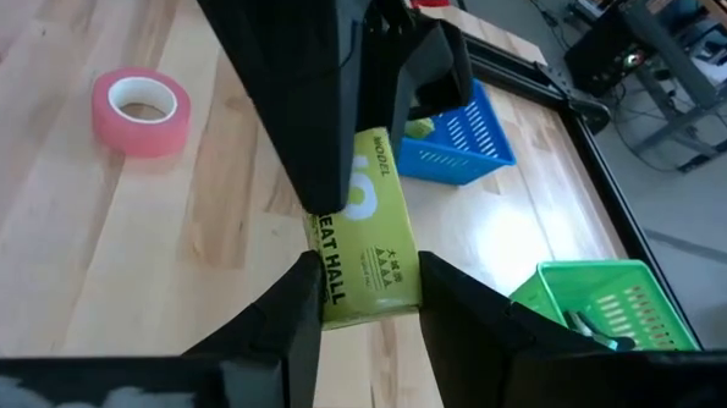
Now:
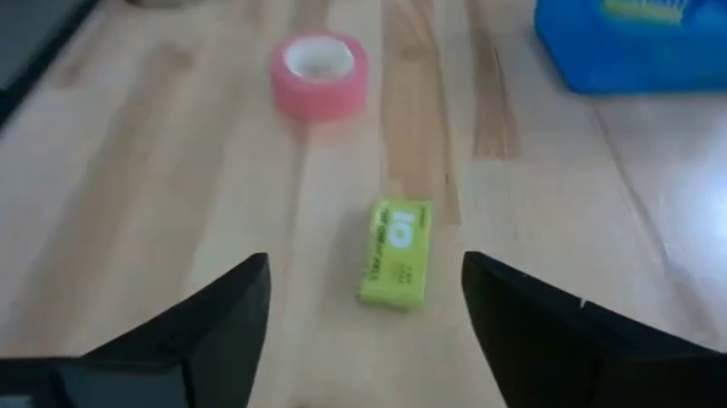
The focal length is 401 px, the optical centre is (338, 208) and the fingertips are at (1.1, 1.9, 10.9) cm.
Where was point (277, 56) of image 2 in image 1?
[100, 89]
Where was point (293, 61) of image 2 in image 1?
[116, 96]
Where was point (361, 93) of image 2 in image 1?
[179, 139]
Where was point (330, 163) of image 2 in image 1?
[139, 198]
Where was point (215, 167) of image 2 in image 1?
[12, 187]
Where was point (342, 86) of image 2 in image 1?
[162, 129]
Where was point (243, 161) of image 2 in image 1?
[46, 185]
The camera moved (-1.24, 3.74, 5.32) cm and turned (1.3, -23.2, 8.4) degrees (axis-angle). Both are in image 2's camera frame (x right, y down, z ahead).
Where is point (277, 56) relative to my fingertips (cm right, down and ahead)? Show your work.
In image 1: (100, 89)
Lens distortion: small
Without the rotation = (100, 89) rotated by (-1.3, 23.2, -8.4) degrees = (274, 135)
Parallax in y = 135 - 56 = 79 px
Pixels from centre = 135 - 208 = -73 px
Depth = (focal length × move down - pixels from centre × move ahead) / parallax = (401 × 3.74 - (-73) × 5.32) / 79 = (1499.74 - (-388.36)) / 79 = 1888.1 / 79 = 23.9 cm
Right of the camera = (x - centre x) × depth / focal length = (277 - 338) × 23.9 / 401 = -3.6 cm
Down from the camera = (y - centre y) × depth / focal length = (56 - 208) × 23.9 / 401 = -9.1 cm
Offset = (right, down, depth) - fingertips = (-3.6, -9.1, 23.9) - (1.1, 1.9, 10.9) = (-4.7, -11.0, 13.0) cm
Between the fingers? no
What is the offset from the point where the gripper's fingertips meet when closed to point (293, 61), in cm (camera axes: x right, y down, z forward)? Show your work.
In image 1: (116, 96)
Lens distortion: small
Without the rotation = (116, 96) rotated by (-1.3, 23.2, -8.4) degrees = (287, 137)
Parallax in y = 137 - 61 = 76 px
Pixels from centre = 137 - 208 = -71 px
Depth = (focal length × move down - pixels from centre × move ahead) / parallax = (401 × 3.74 - (-71) × 5.32) / 76 = (1499.74 - (-377.72)) / 76 = 1877.46 / 76 = 24.7 cm
Right of the camera = (x - centre x) × depth / focal length = (293 - 338) × 24.7 / 401 = -2.8 cm
Down from the camera = (y - centre y) × depth / focal length = (61 - 208) × 24.7 / 401 = -9.1 cm
Offset = (right, down, depth) - fingertips = (-2.8, -9.1, 24.7) - (1.1, 1.9, 10.9) = (-3.9, -11.0, 13.8) cm
Between the fingers? no
